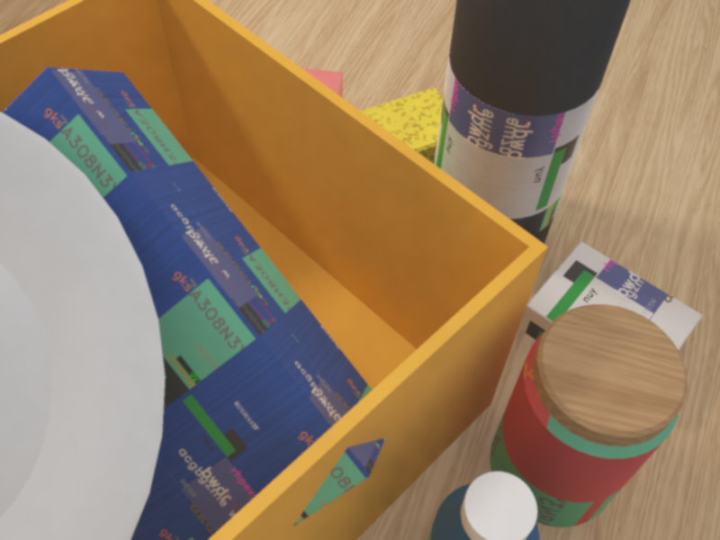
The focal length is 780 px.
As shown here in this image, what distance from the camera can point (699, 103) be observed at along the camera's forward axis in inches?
25.57

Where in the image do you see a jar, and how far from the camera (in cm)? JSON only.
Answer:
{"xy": [589, 410], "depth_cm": 34.7}

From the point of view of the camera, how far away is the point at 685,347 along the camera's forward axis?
518 millimetres

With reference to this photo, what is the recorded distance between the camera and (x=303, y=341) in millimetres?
342

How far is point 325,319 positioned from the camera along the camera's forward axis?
524mm

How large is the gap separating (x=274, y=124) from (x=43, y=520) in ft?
0.844

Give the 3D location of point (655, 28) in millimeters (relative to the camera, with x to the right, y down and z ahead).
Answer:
(267, -218, 703)

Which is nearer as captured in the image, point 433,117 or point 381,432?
point 381,432

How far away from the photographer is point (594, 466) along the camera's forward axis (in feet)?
1.199

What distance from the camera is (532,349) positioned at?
38.5cm

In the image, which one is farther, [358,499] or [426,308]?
[426,308]

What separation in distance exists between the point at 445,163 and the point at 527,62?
10.9cm

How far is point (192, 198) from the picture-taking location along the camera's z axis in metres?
0.339

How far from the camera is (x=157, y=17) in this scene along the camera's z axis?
1.619 feet

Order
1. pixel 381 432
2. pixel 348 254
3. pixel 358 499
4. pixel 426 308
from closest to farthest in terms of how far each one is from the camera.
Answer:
pixel 381 432 → pixel 358 499 → pixel 426 308 → pixel 348 254

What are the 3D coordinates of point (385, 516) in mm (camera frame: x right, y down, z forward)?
(15, 143, 453)

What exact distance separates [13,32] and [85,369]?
22.5cm

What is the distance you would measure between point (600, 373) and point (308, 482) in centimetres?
14.5
